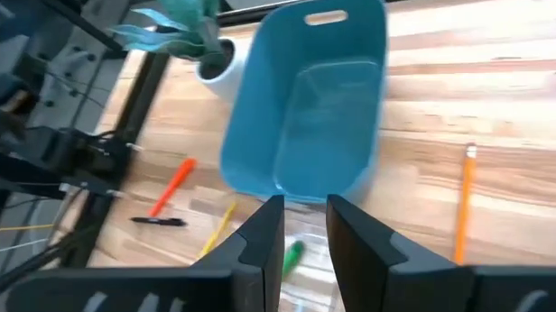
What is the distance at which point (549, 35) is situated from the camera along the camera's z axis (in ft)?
1.187

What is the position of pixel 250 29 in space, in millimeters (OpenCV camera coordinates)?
(-58, -270, 623)

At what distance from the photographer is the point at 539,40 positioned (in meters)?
0.366

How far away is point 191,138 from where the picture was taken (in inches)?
23.31

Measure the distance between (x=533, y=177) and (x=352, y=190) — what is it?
0.688 feet

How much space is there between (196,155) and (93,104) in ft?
8.302

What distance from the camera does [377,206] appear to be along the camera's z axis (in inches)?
15.33

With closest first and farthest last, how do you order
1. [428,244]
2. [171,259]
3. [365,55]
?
[428,244]
[365,55]
[171,259]

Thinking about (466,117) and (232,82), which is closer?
(466,117)

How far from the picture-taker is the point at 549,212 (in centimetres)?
30.6

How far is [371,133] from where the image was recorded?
427 millimetres

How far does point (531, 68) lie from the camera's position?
0.359m

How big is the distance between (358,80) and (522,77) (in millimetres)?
206

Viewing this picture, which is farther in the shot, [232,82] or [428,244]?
[232,82]

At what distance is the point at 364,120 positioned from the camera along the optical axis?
1.439 ft

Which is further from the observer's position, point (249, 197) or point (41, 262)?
point (41, 262)

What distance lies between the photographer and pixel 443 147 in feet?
1.232

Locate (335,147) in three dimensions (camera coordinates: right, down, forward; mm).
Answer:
(87, -13, 445)

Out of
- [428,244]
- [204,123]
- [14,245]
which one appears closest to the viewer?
[428,244]

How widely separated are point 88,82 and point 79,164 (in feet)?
8.731

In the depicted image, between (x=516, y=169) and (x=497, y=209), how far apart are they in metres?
0.052

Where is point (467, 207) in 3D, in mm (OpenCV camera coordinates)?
(224, 61, 341)

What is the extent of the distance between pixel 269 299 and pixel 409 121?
0.395 metres
